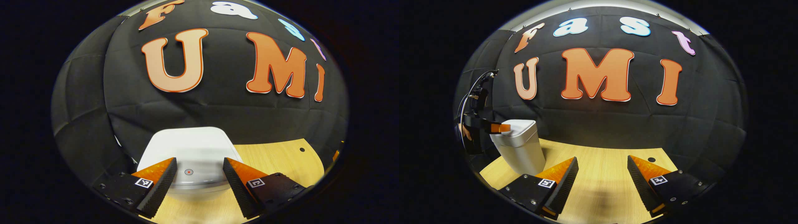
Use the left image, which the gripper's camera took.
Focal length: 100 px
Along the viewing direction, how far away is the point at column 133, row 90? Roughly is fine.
I'd say 43 cm.
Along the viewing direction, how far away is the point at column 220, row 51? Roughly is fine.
I'd say 30 cm.
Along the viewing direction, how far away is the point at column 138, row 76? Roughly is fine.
I'd say 39 cm.
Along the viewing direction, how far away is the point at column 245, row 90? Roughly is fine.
I'd say 38 cm.
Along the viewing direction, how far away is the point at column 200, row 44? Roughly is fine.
I'd say 29 cm.
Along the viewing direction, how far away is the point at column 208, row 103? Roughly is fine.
I'd say 43 cm.
